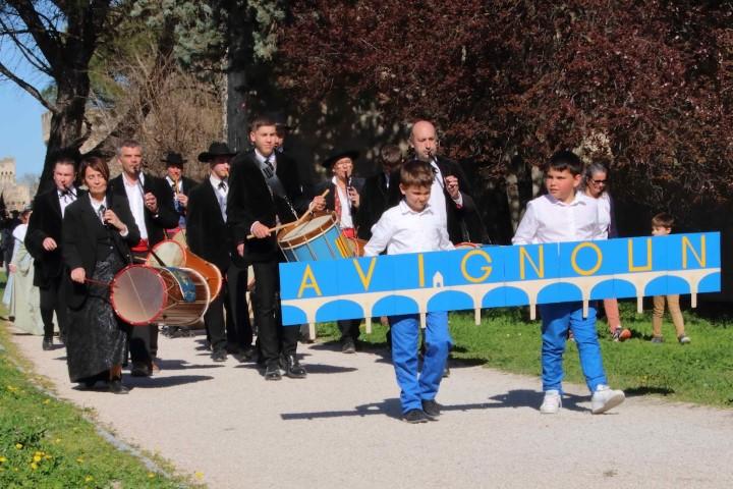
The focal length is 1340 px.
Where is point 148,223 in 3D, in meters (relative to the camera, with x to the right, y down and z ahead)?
(-1.85, -0.18, 11.39)

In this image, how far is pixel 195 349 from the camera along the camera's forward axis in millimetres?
14047

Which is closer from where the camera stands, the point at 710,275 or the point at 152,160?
the point at 710,275

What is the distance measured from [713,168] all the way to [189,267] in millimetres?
6837

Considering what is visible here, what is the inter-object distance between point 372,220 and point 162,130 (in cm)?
2073

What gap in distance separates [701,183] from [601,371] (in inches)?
276

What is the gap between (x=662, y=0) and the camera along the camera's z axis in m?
15.2

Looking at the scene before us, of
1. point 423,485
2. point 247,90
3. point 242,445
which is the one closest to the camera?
point 423,485

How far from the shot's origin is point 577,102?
15055 mm

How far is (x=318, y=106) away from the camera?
2275 cm

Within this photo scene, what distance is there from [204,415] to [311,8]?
32.0 ft

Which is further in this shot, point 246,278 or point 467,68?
point 467,68

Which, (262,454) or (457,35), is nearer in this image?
(262,454)

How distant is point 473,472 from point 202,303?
439cm

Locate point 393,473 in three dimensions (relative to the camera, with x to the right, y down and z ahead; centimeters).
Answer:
(14, 117, 688)

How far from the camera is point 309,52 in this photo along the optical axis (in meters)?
17.3

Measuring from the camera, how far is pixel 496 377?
10.7 metres

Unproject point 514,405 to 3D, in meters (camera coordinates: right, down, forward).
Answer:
(1.00, 1.09, 9.10)

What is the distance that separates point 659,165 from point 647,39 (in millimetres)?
1440

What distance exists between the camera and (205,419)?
8.93 m

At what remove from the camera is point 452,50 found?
15.4 metres

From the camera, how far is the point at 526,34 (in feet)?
50.3

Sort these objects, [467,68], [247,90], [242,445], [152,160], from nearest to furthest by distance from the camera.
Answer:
1. [242,445]
2. [467,68]
3. [247,90]
4. [152,160]
